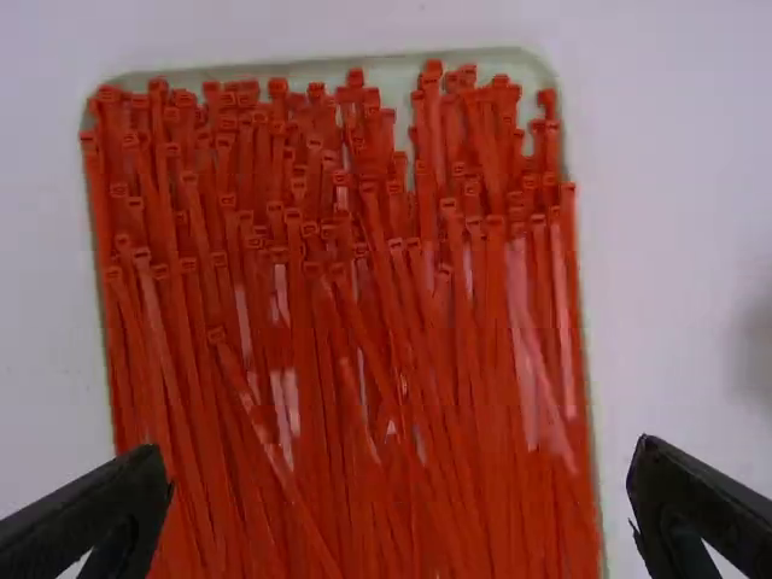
**Question:** how far ahead of the gripper tips is the pale tray at pixel (507, 62) along its axis
[centimetres] Reply in plain English.
**Answer:** Ignoring sideways offset, the pale tray at pixel (507, 62) is ahead of the fingertips along the gripper's axis by 22.7 cm.

**Question:** Move the jaws to point at the pale tray at pixel (507, 62): how far each way in centimetres? Reply in plain English.
**Answer:** Pointing the fingers straight at the pale tray at pixel (507, 62) calls for a shift of 6.2 cm to the right and 7.4 cm up.

